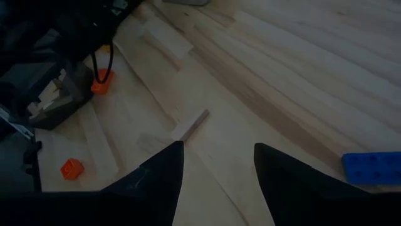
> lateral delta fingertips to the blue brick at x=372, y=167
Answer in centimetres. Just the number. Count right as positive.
17.1
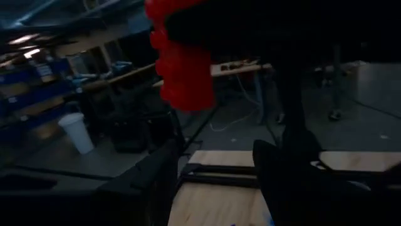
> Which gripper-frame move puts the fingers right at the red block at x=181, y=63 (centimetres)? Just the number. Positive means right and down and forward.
-2.1, -4.4, 1.9
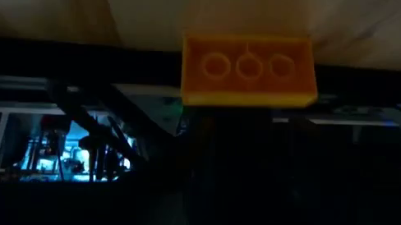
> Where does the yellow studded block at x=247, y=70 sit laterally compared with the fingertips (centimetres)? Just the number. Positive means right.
-0.2
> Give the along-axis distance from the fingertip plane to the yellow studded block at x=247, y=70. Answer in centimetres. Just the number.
2.2
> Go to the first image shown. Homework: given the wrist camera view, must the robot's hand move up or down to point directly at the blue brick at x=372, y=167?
down
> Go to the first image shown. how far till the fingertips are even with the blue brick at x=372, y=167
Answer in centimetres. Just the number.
8.6
